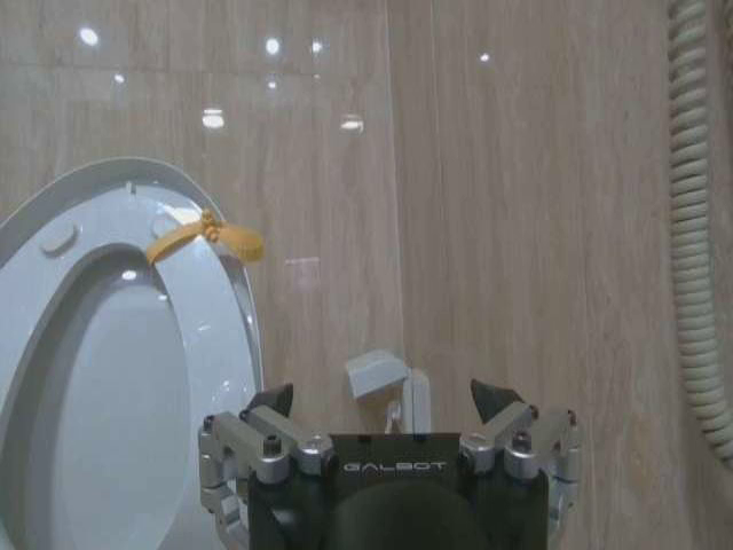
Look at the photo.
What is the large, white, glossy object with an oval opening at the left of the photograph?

A toilet seat

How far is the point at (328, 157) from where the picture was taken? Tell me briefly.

Roughly 85.6 centimetres from the viewpoint.

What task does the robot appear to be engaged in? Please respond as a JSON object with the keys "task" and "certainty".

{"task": "handling or cleaning a toilet", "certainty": "low"}

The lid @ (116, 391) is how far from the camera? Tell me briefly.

Roughly 48.8 centimetres from the viewpoint.

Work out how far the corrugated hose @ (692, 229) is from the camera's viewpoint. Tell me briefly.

Roughly 26.9 centimetres.

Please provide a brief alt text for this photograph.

Robot gripper in a tiled bathroom

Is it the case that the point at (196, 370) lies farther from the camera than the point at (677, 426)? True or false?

true

